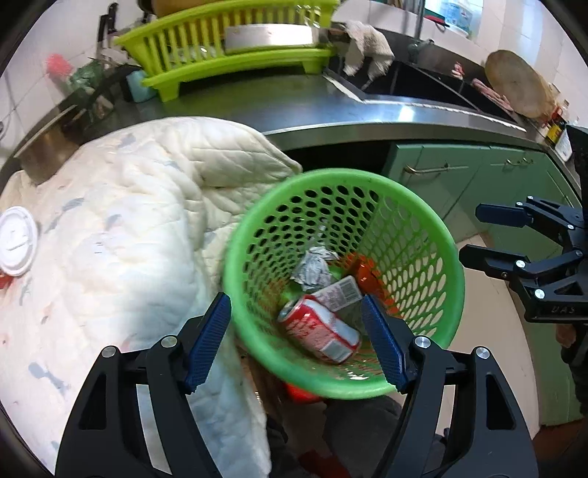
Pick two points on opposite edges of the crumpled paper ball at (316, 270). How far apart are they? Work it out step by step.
Real size ≈ 8.6 cm
Edges: (303, 291), (330, 250)
Size in pixels = sqrt((330 - 303)^2 + (291 - 250)^2) = 49 px
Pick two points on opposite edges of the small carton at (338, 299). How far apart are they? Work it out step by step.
Real size ≈ 4.1 cm
Edges: (331, 284), (343, 308)
Size in pixels = sqrt((343 - 331)^2 + (308 - 284)^2) = 27 px
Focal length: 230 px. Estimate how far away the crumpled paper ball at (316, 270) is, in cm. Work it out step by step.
Depth = focal length * real size / size in pixels = 230 * 8.6 / 49 = 40.4 cm
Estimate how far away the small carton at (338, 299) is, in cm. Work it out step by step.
Depth = focal length * real size / size in pixels = 230 * 4.1 / 27 = 34.9 cm
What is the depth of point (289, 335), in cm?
27.8
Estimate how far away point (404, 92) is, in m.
0.353
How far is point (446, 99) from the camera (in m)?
0.382
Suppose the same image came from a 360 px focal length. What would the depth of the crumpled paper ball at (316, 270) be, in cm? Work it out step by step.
Depth = focal length * real size / size in pixels = 360 * 8.6 / 49 = 63.2 cm
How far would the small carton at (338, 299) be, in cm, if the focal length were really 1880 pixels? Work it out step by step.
Depth = focal length * real size / size in pixels = 1880 * 4.1 / 27 = 285.5 cm
